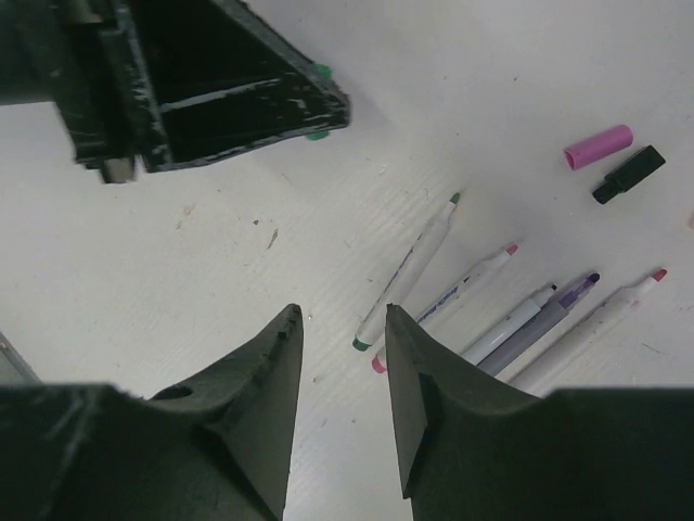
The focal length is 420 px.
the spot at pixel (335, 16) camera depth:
25.7 centimeters
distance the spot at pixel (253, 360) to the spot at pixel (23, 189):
34.9 centimeters
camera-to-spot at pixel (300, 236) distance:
27.6 centimeters
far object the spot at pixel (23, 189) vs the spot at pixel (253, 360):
the spot at pixel (23, 189)
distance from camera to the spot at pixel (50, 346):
34.0 centimeters
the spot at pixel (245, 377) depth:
8.3 centimeters
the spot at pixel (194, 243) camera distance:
29.7 centimeters
